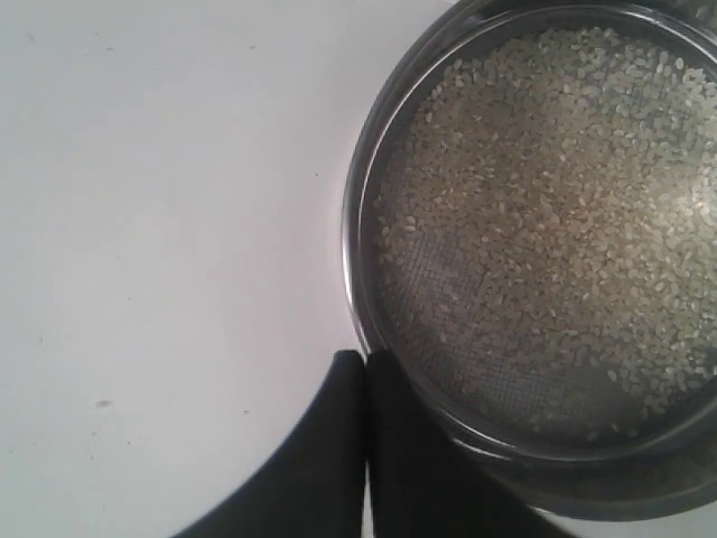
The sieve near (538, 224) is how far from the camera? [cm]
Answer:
23.0
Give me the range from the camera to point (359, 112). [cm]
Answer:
23.7
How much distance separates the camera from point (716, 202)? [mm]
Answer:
233
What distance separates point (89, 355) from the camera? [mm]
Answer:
241
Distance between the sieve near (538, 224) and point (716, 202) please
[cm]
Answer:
7.5
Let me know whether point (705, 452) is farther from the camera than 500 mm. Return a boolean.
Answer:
False
